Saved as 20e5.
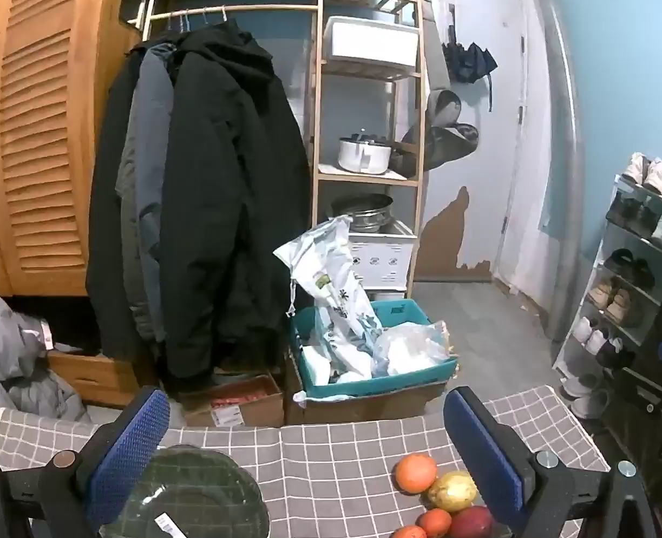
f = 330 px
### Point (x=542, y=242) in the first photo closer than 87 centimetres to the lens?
No.

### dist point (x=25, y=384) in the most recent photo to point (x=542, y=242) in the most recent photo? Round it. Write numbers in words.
Two hundred thirty-nine centimetres.

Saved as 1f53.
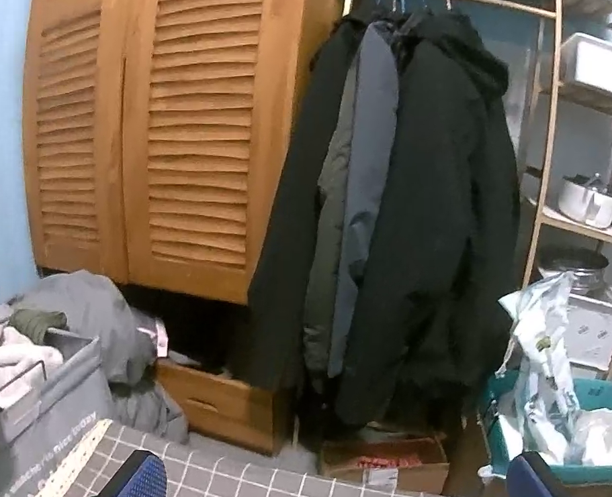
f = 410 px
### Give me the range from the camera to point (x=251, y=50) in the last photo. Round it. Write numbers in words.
Seventy-one centimetres.

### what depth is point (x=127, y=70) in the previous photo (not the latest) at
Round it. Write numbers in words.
Fifty-two centimetres.

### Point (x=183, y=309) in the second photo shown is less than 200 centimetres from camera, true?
Yes.

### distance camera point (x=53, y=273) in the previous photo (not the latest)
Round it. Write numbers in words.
Sixty-four centimetres.

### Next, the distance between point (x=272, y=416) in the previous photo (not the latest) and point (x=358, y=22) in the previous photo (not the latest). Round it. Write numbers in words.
One hundred five centimetres.

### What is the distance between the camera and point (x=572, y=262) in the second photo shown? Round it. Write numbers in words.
Eighty-eight centimetres.

